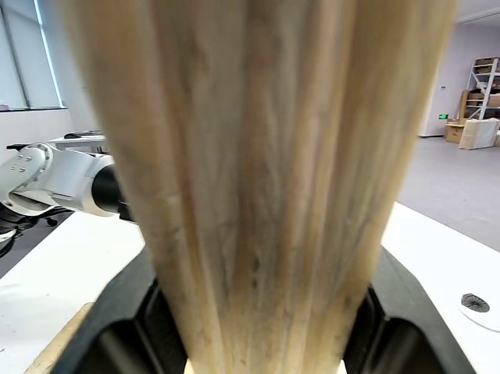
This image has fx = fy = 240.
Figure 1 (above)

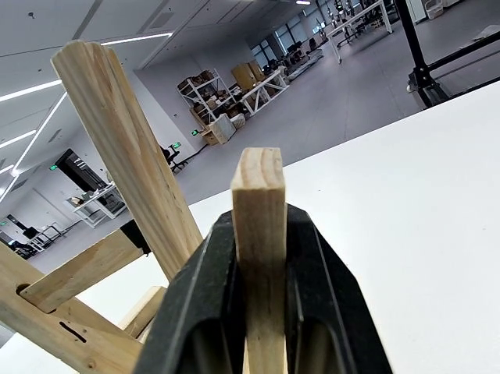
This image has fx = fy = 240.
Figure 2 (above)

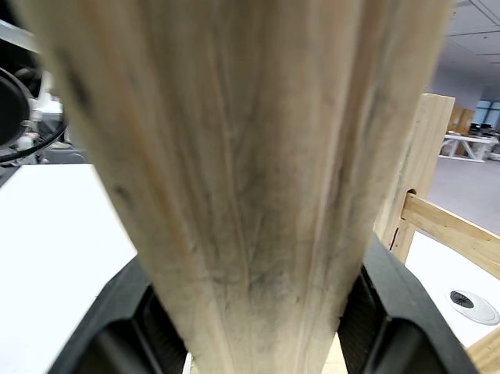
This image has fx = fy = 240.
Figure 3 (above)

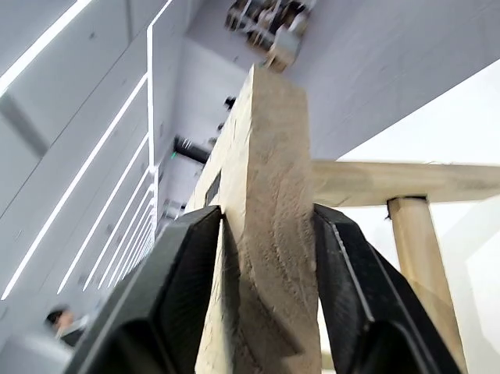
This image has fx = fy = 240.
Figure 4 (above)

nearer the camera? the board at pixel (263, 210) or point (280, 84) the board at pixel (263, 210)
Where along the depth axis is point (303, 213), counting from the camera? ~91mm
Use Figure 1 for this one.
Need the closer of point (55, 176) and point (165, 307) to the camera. point (165, 307)
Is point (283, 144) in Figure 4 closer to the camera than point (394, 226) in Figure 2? yes
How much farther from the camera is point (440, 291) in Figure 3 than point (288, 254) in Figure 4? 241mm
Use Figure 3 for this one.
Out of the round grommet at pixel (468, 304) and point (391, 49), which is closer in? point (391, 49)
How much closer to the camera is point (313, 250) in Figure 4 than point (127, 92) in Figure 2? 52mm
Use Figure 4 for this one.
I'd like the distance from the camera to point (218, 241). ~100mm
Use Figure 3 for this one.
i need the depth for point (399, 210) ~250mm
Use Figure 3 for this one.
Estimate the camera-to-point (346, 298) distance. ~61mm
